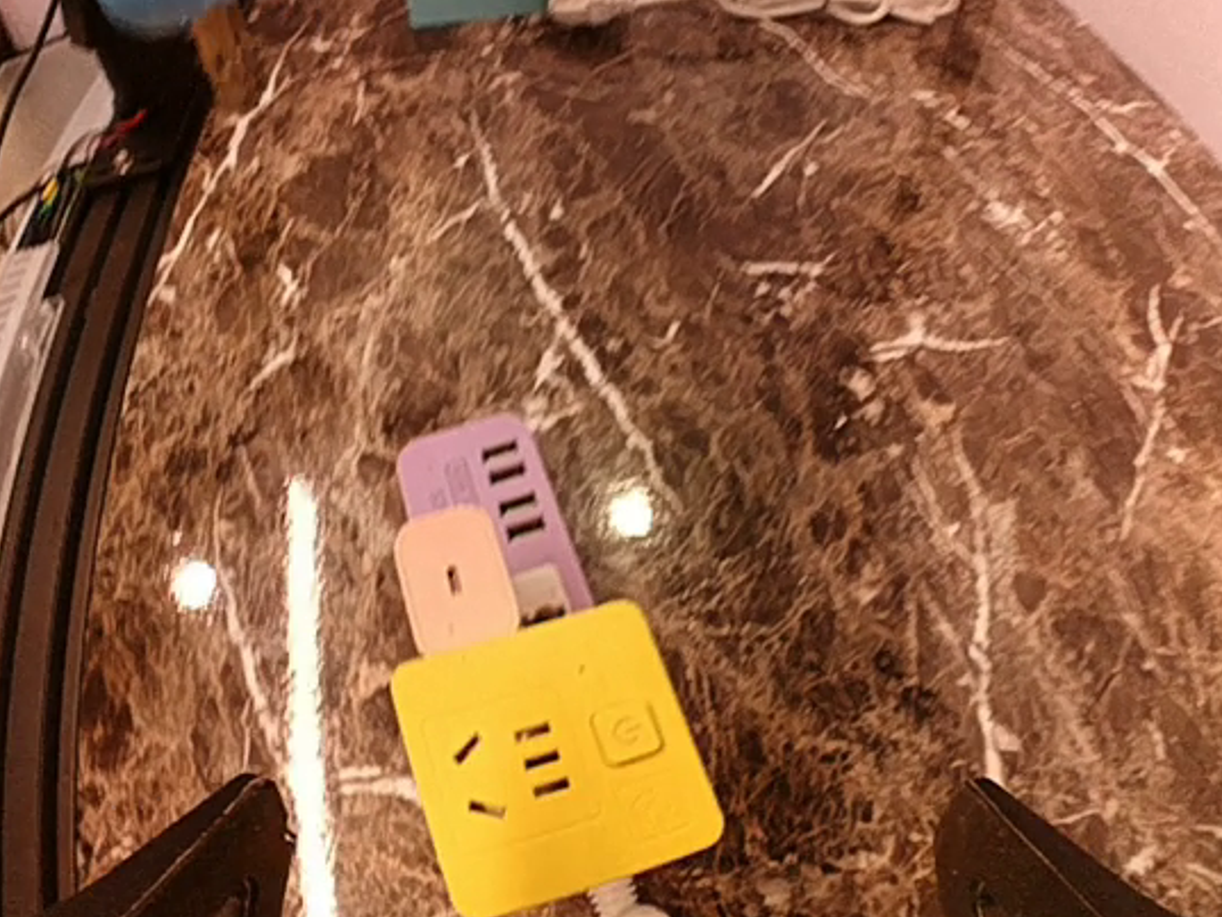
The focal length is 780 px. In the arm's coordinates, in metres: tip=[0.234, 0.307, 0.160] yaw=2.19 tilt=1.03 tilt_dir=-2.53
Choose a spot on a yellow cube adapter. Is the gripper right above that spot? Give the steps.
Yellow cube adapter: at (547, 733)
Going straight down, the gripper lands at: (614, 856)
Offset right in the picture ≈ -0.014 m
Offset up in the picture ≈ 0.026 m
Picture right, in the arm's axes = (cos(yaw), sin(yaw)) = (cos(2.19), sin(2.19)) = (-0.580, 0.814)
Picture up, in the arm's axes = (-sin(yaw), cos(yaw)) = (-0.814, -0.580)
Move = offset right · picture right + offset up · picture up = -0.014 · (-0.580, 0.814) + 0.026 · (-0.814, -0.580) = (-0.013, -0.026) m
Goal = tip + move = (0.234, 0.307) + (-0.013, -0.026) = (0.221, 0.281) m
Length of the move = √((-0.013)² + (-0.026)²) = 0.029 m
Lined up (within 0.02 m)? 0.029 ≥ 0.02, so no
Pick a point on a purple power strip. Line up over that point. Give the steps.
Purple power strip: at (485, 465)
Going straight down, the gripper lands at: (614, 856)
Offset right in the picture ≈ -0.043 m
Offset up in the picture ≈ 0.130 m
Picture right, in the arm's axes = (cos(yaw), sin(yaw)) = (cos(2.19), sin(2.19)) = (-0.580, 0.814)
Picture up, in the arm's axes = (-sin(yaw), cos(yaw)) = (-0.814, -0.580)
Move = offset right · picture right + offset up · picture up = -0.043 · (-0.580, 0.814) + 0.130 · (-0.814, -0.580) = (-0.081, -0.110) m
Goal = tip + move = (0.234, 0.307) + (-0.081, -0.110) = (0.153, 0.197) m
Length of the move = √((-0.081)² + (-0.110)²) = 0.137 m
Already lined up (within 0.02 m)? 0.137 ≥ 0.02, so no
